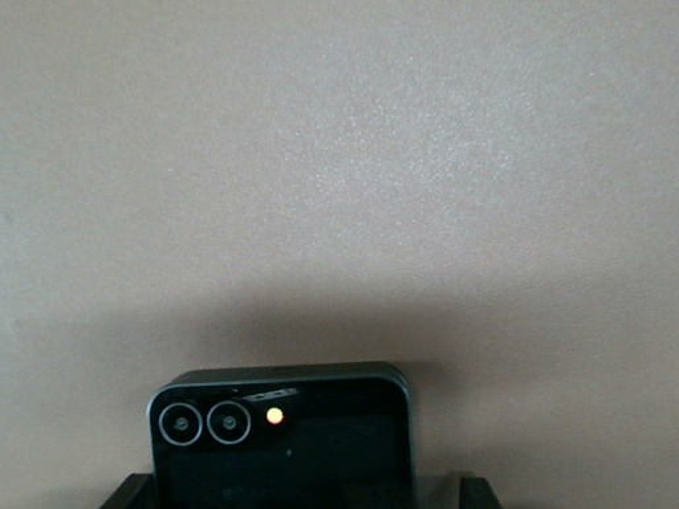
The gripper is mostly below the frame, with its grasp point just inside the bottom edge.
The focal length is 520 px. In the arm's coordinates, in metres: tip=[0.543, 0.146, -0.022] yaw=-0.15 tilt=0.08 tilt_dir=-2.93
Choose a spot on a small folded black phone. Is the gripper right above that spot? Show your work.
Small folded black phone: at (287, 488)
Spot straight below the gripper: (310, 487)
Offset right in the image ≈ -0.002 m
Offset up in the image ≈ 0.013 m
Image right, in the arm's axes = (cos(yaw), sin(yaw)) = (cos(-0.15), sin(-0.15)) = (0.989, -0.149)
Image up, in the arm's axes = (-sin(yaw), cos(yaw)) = (0.149, 0.989)
Move = offset right × image right + offset up × image up = -0.002 × (0.989, -0.149) + 0.013 × (0.149, 0.989) = (0.000, 0.013) m
Goal = tip + move = (0.543, 0.146) + (0.000, 0.013) = (0.543, 0.159) m
Distance to move = √(0.000² + 0.013²) = 0.013 m
Lined up (within 0.02 m)? 0.013 < 0.02, so yes
